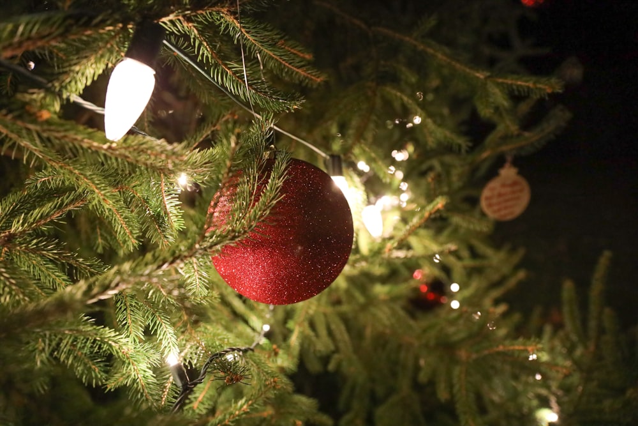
the wooden ornament disc - width = 7.4 cm
range to the wooden ornament disc = 58.9 cm
